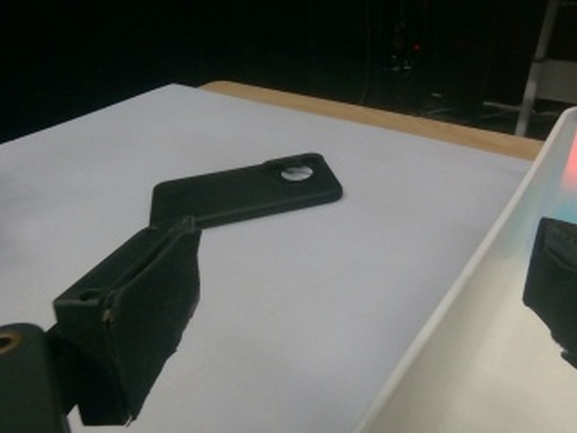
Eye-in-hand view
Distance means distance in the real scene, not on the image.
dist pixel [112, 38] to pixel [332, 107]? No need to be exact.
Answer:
approx. 90 centimetres
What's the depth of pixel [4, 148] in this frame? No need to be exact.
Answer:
approx. 50 centimetres
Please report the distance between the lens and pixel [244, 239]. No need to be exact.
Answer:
approx. 31 centimetres
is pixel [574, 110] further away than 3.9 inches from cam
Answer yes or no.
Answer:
yes
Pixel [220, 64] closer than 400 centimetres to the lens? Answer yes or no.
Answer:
yes
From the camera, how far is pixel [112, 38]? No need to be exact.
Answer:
approx. 118 centimetres
